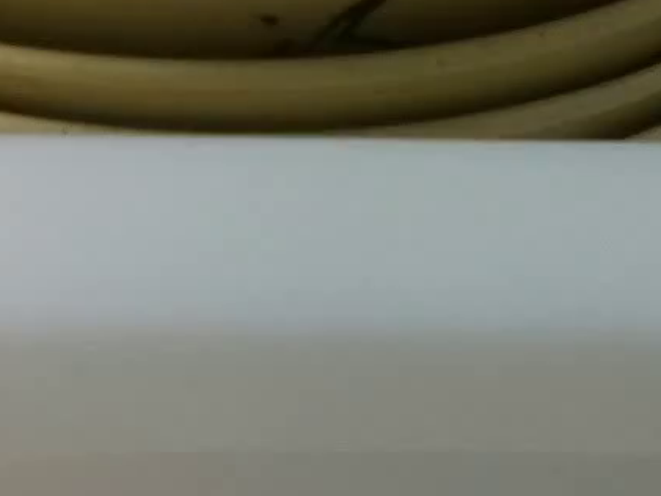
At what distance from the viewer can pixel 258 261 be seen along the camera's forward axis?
0.136m

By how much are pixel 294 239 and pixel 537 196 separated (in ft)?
0.081

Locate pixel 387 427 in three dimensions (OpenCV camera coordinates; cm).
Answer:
(0.5, 1.7, 13.4)

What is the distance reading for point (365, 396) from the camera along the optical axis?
132 millimetres

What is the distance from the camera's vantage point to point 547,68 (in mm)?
197

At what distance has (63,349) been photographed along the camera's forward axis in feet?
0.435

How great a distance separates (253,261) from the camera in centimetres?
13.6

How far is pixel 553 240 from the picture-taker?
13.5 centimetres

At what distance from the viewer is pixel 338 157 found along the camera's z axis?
147 millimetres

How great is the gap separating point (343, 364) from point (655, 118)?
101 mm

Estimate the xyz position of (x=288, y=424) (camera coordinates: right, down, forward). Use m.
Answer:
(-0.004, 0.017, 0.135)

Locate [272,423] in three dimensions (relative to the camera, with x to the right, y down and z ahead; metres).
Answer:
(-0.005, 0.017, 0.135)

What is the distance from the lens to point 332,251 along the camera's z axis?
13.6 cm

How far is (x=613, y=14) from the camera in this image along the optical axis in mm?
195
